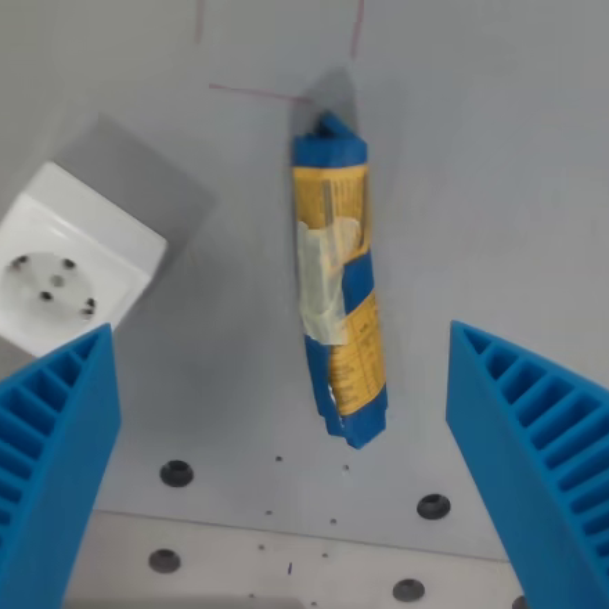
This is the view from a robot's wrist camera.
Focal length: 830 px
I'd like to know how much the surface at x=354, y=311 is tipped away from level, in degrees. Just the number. 49
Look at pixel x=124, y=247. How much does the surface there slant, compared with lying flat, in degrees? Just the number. 88
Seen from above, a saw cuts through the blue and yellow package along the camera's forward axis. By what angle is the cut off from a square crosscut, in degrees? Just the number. 83
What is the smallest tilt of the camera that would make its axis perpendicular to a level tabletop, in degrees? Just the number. 24
